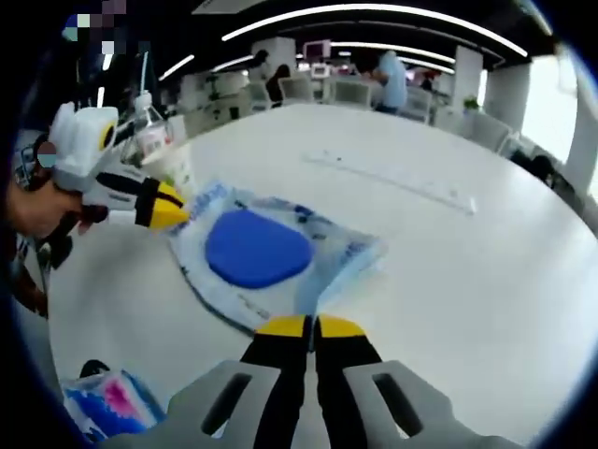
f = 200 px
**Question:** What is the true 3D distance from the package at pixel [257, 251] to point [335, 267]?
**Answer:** 0.07 m.

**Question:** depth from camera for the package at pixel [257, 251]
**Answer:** 0.17 m.

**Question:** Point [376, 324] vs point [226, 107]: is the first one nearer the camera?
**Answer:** Yep.

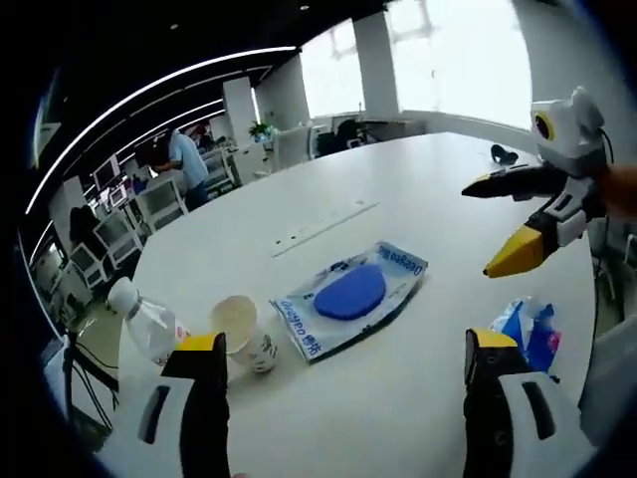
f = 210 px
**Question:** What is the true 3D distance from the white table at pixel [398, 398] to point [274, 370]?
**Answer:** 0.15 m.

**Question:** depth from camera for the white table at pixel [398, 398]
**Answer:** 0.17 m.

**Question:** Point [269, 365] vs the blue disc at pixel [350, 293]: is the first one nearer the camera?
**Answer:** Yep.

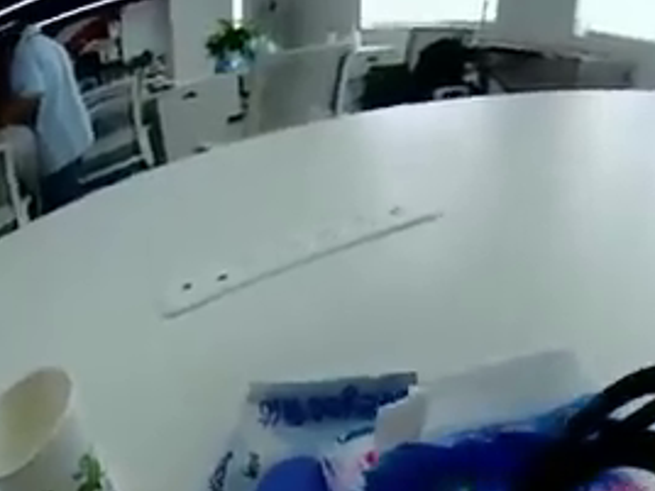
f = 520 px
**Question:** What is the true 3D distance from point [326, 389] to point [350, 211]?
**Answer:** 0.33 m.

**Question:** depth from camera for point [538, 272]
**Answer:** 0.41 m.

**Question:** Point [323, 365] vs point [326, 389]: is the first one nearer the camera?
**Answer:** Nope.

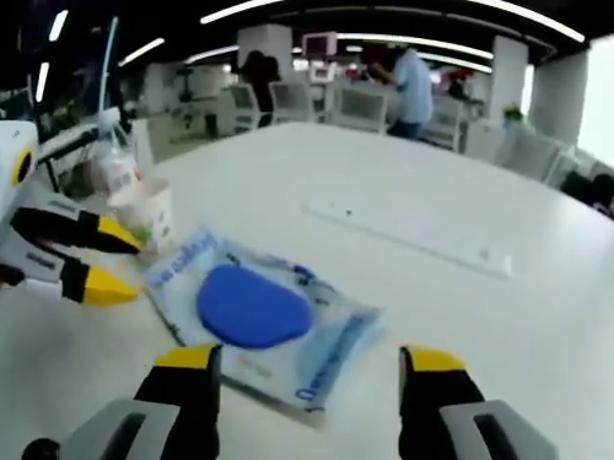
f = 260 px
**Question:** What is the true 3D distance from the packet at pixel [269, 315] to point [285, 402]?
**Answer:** 0.07 m.

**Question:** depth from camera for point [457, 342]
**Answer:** 0.18 m.

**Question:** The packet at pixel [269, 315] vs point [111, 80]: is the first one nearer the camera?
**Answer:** Yep.

